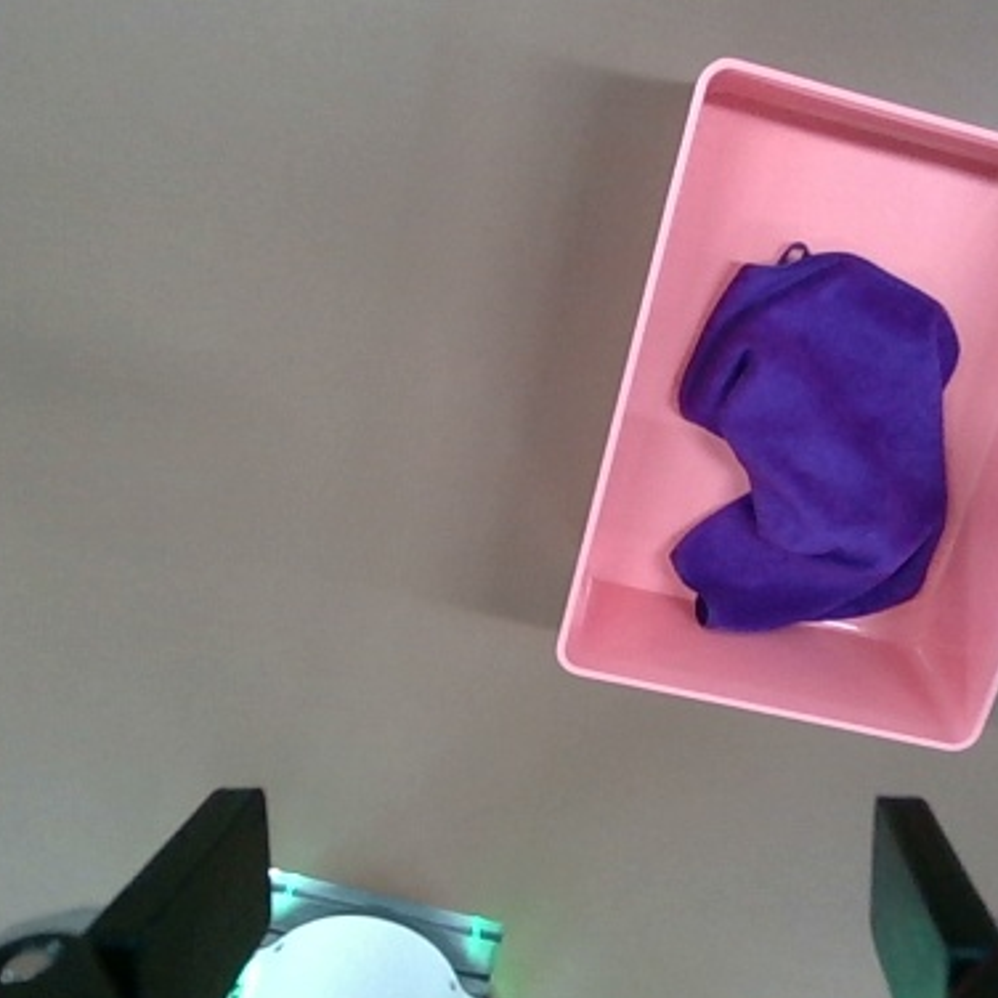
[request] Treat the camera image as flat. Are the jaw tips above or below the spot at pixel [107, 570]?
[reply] below
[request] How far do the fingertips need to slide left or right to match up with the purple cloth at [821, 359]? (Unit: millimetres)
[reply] right by 113 mm
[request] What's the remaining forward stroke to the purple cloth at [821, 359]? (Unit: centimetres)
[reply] roughly 43.0 cm
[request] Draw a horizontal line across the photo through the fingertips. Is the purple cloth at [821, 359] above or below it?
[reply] above
